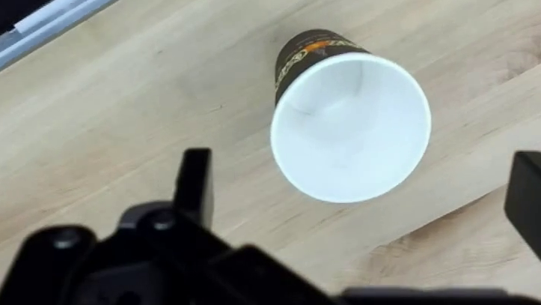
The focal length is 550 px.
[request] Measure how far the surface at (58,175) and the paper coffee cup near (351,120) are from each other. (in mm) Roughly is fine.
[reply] I'd say 220 mm.
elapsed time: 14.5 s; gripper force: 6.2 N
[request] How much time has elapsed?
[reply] 14.5 s
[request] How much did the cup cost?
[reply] The photo can't show what the cup cost.
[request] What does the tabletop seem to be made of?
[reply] Wood, or a wood-look material
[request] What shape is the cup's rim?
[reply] Round
